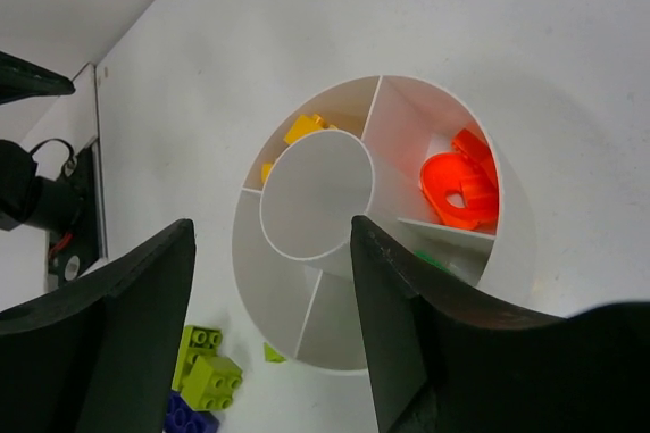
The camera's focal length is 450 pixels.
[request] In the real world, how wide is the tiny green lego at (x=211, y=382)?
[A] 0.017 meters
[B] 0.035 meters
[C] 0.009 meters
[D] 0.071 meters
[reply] [B]
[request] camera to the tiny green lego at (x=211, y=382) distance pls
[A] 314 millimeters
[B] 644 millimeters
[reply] [A]
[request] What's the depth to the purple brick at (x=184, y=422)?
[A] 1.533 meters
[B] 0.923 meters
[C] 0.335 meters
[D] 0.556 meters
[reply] [C]
